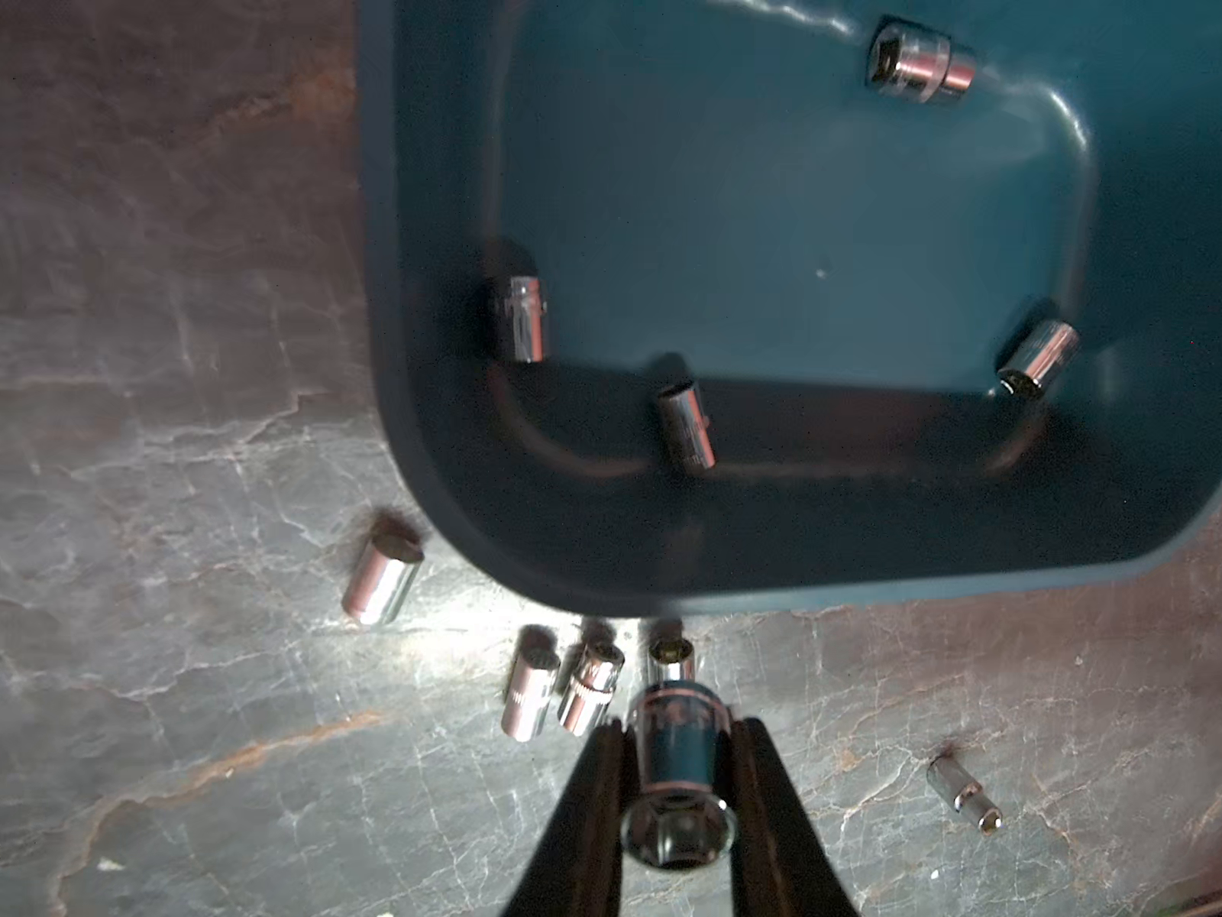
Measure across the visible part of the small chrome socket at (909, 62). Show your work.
Actual span: about 3.4 cm
Edges: (869, 52), (973, 78)
Span in pixels = sqrt((973 - 869)^2 + (78 - 52)^2) = 107 px
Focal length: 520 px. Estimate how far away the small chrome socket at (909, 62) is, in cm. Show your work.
Distance from the camera = focal length * actual span / span in pixels = 520 * 3.4 / 107 = 16.5 cm
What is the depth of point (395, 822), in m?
0.174
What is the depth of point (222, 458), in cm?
14.0
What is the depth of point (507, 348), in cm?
14.0
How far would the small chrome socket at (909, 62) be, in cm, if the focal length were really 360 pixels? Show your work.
Distance from the camera = focal length * actual span / span in pixels = 360 * 3.4 / 107 = 11.4 cm
